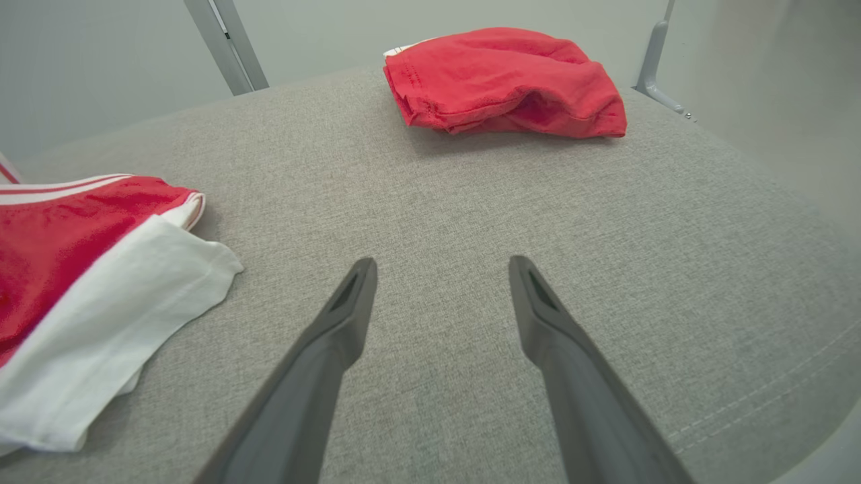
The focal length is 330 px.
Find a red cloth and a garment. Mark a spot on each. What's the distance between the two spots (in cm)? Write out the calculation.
Red cloth: pixel (492, 79), depth ≈ 21.9 cm
Garment: pixel (111, 276), depth ≈ 14.3 cm
Offset across the image ≈ 22.0 cm
Depth offset = 21.9 - 14.3 = 7.6 cm
Distance = sqrt(offset across the image^2 + depth offset^2) = sqrt(22.0^2 + 7.6^2) = 23.3 cm
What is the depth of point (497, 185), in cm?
21.3
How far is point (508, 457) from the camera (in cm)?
12.7
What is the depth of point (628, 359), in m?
0.14
